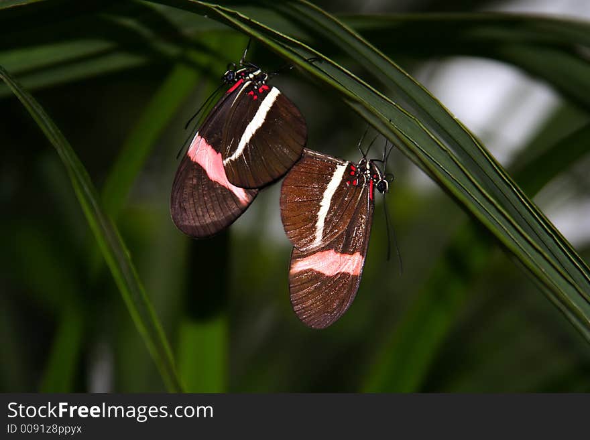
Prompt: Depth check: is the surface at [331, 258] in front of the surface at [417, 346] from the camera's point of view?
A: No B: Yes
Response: B

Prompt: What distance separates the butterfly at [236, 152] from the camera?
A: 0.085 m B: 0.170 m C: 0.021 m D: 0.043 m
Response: B

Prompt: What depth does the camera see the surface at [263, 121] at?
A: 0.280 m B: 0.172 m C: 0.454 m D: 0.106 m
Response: B

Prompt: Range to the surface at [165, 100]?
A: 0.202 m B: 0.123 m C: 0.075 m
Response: A

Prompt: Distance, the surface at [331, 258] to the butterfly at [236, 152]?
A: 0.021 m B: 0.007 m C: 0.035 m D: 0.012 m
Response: C

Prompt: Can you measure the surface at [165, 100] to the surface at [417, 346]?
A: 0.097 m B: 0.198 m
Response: A

